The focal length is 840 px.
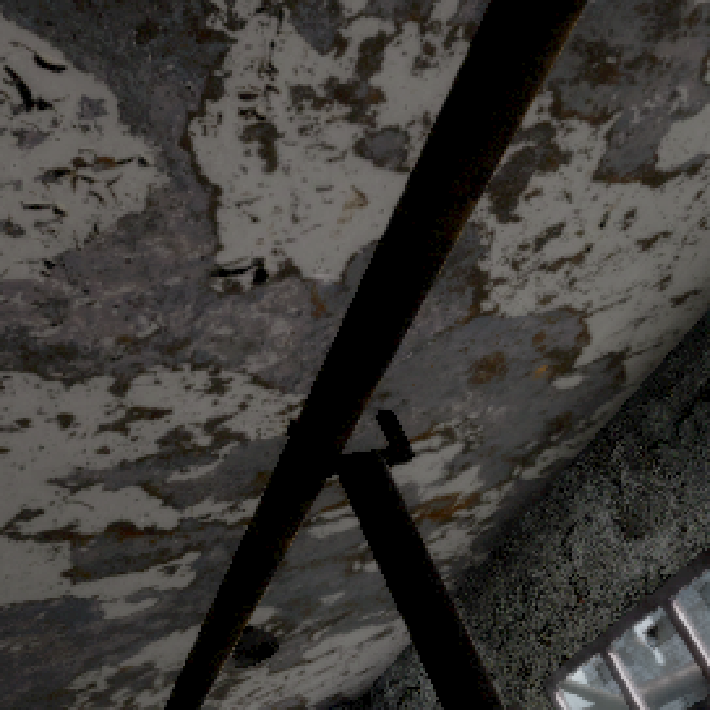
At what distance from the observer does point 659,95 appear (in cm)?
526

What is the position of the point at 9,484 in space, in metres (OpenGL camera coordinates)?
(-2.28, -0.91, -5.88)

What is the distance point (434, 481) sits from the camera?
858 cm

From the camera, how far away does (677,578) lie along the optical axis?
27.7ft

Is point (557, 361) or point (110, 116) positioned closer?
point (110, 116)

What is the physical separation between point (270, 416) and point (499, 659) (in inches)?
261

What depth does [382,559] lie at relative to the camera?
189 centimetres

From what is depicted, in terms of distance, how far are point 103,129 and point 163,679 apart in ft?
25.6

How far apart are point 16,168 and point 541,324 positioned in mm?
4225

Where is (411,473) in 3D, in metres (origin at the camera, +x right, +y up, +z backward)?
(0.59, -1.21, -8.20)

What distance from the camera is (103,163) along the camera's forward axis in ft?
13.8

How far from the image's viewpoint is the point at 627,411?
889 cm

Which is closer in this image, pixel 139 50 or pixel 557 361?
pixel 139 50

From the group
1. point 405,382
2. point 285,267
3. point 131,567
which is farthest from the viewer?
point 131,567

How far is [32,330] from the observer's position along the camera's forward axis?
488 cm

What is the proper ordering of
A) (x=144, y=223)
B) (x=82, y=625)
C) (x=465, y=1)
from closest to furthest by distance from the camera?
(x=465, y=1)
(x=144, y=223)
(x=82, y=625)

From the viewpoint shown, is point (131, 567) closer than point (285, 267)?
No

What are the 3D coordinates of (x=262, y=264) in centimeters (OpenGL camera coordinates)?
(-51, 50, -514)

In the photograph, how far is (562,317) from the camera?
6950 millimetres

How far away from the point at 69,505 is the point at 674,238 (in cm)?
512

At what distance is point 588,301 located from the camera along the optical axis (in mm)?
6913

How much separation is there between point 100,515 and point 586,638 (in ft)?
19.9

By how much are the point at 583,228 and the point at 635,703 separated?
6003 mm
